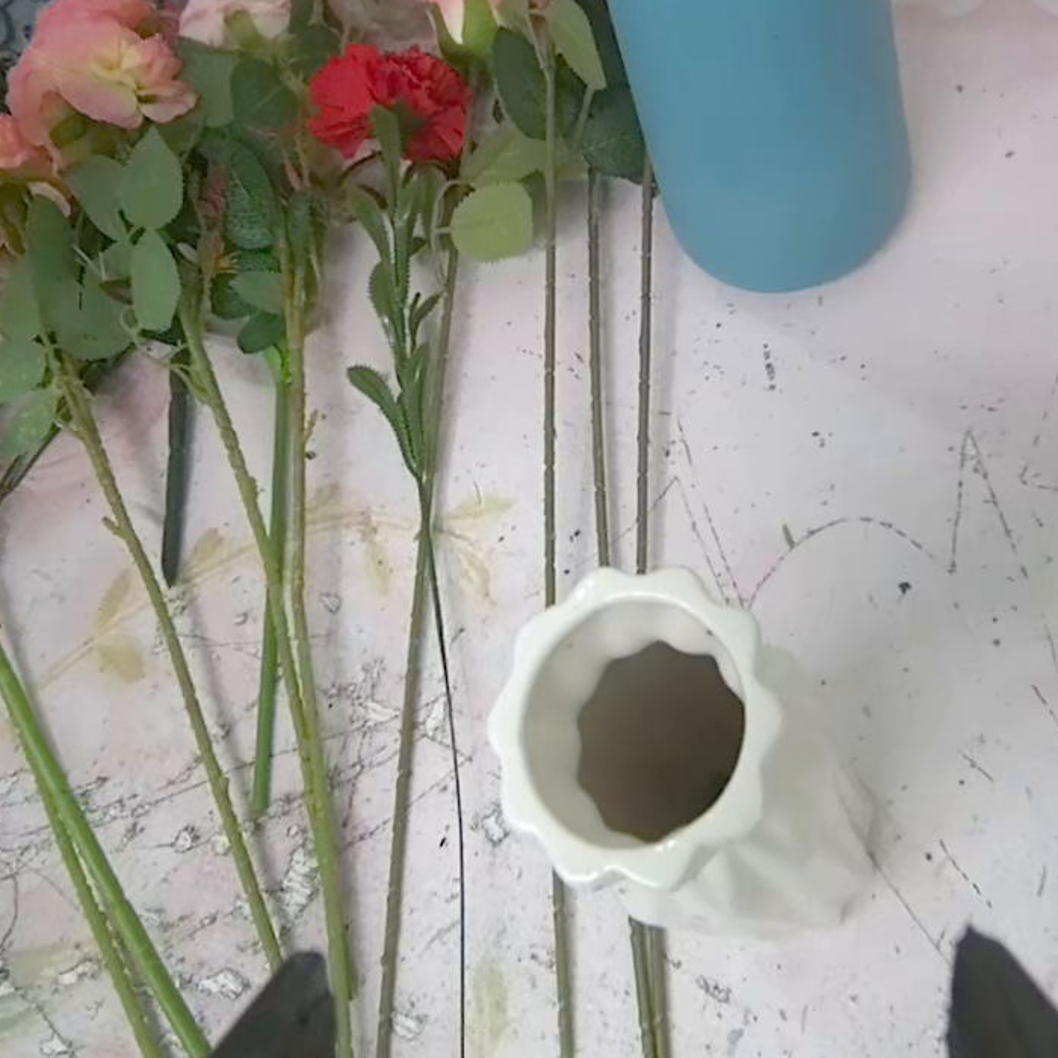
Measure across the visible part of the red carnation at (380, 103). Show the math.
True span: about 6.8 cm
Opposite edges: (311, 102), (467, 105)
Span in the image = sqrt((467 - 311)^2 + (105 - 102)^2) = 156 px
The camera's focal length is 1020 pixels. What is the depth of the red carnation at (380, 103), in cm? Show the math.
Distance = focal length * true span / span in the image = 1020 * 6.8 / 156 = 44.5 cm
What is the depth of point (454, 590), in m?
0.396
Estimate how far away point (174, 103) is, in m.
0.464
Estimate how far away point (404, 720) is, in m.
0.375
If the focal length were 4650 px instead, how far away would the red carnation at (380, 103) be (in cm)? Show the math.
Distance = focal length * true span / span in the image = 4650 * 6.8 / 156 = 202.7 cm
